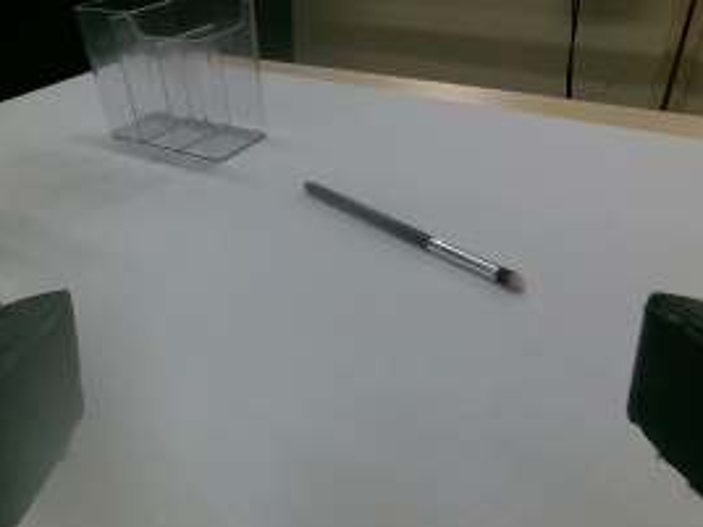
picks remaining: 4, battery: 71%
depth of pixel 494,329
I need it in centimetres.
Answer: 25
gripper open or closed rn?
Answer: Open, jaws wide apart
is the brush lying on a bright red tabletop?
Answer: No, the tabletop is a pale whitish grey.
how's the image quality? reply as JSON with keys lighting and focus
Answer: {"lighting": "dim", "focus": "slightly soft"}
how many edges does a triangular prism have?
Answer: 9 edges
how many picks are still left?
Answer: There are 4 picks remaining.
